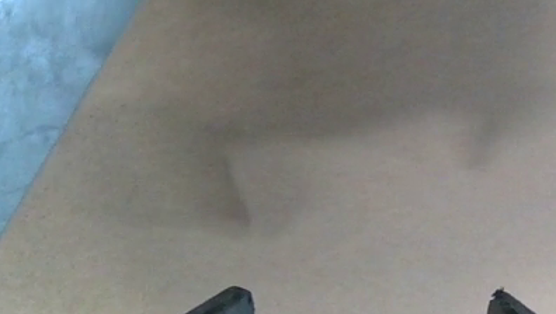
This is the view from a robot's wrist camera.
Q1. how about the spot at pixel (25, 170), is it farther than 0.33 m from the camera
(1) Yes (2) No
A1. (2)

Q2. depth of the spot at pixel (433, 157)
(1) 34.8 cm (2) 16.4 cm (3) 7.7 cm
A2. (2)

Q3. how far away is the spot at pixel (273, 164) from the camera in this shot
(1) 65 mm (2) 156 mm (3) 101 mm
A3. (2)

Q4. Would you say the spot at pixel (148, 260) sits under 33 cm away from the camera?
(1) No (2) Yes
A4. (2)

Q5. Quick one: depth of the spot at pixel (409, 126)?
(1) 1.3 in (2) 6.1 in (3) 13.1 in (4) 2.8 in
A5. (2)

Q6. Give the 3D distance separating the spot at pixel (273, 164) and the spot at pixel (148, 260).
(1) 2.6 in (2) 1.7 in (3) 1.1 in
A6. (2)

